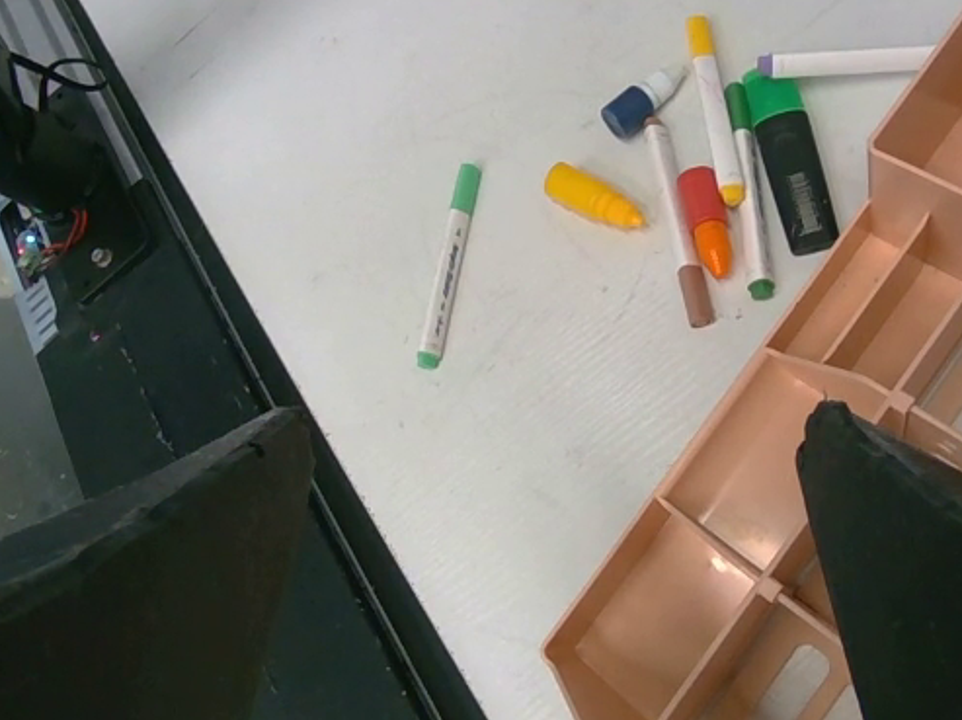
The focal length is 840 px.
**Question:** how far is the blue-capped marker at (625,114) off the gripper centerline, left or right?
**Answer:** Right by 3.5 centimetres

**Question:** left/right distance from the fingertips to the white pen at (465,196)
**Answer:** Left by 5.4 centimetres

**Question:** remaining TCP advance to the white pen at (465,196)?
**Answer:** ~28.4 centimetres

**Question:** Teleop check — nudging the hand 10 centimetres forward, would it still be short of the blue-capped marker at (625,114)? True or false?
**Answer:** True

